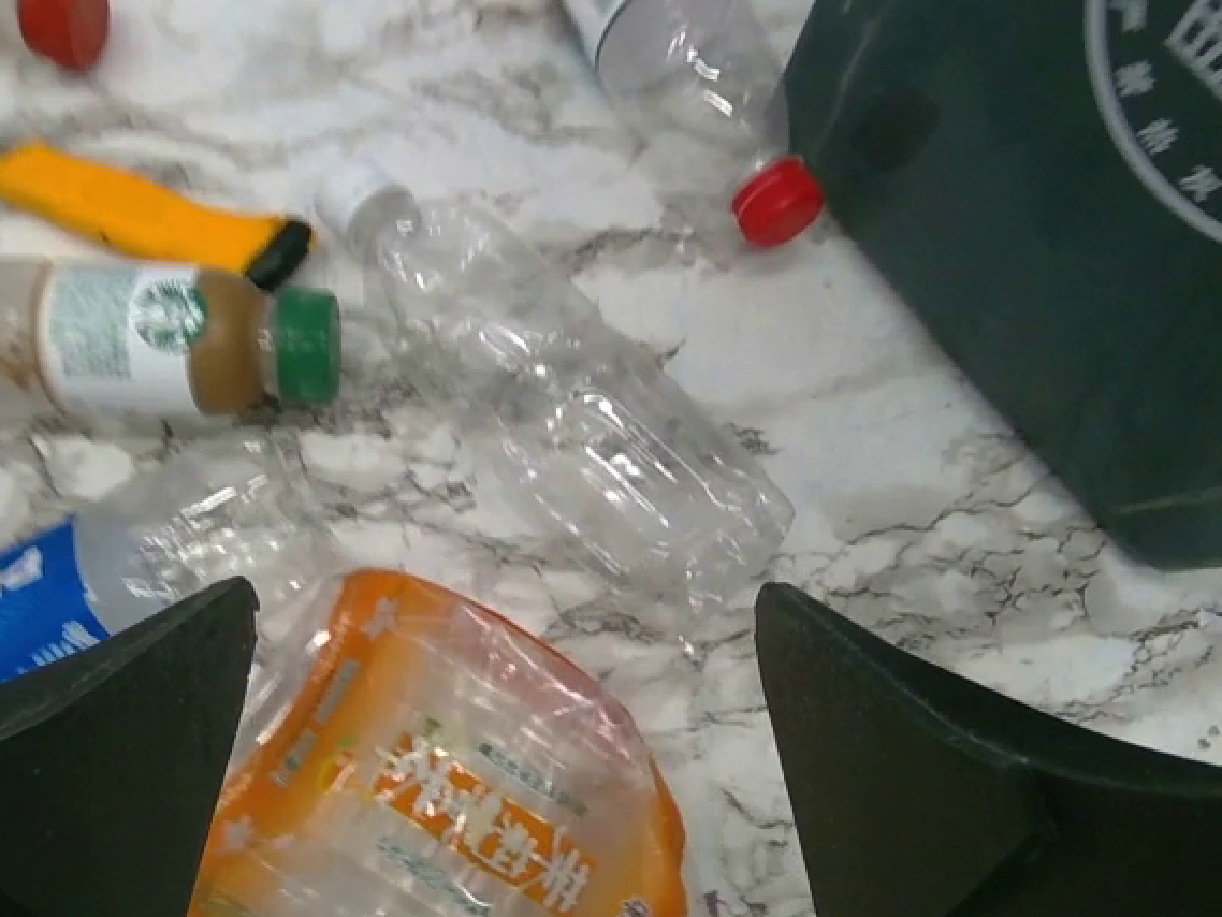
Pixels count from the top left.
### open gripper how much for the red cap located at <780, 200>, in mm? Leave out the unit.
32

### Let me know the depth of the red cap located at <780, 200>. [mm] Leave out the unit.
320

